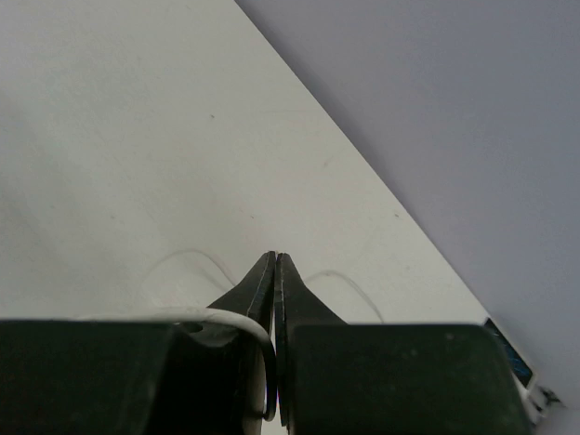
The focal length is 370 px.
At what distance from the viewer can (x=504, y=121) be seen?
0.403m

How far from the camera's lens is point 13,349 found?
32mm

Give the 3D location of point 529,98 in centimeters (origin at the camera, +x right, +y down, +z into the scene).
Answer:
(24.8, -12.4, 37.4)

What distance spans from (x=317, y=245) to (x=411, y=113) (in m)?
0.215

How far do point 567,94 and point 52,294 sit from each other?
543 millimetres

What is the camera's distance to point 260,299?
0.312 feet

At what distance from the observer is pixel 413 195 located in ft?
1.806

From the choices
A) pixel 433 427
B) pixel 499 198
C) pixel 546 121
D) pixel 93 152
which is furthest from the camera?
pixel 499 198

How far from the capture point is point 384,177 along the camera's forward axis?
0.572 m

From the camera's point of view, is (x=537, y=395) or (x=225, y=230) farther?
(x=537, y=395)

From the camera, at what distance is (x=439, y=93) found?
441mm

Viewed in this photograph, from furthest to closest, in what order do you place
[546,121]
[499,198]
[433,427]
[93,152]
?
[499,198] > [93,152] > [546,121] > [433,427]

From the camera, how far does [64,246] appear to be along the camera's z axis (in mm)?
379

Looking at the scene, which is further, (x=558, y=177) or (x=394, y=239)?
(x=394, y=239)

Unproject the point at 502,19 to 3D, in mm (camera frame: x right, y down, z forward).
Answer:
(209, -196, 356)

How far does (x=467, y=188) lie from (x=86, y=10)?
56.3cm

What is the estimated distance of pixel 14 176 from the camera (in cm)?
38.6

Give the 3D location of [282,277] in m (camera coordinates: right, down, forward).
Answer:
(-0.002, 0.019, 0.113)

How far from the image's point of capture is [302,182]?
1.680 feet

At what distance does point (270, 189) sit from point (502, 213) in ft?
0.988

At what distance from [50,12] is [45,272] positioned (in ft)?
1.127

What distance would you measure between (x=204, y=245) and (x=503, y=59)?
0.382m
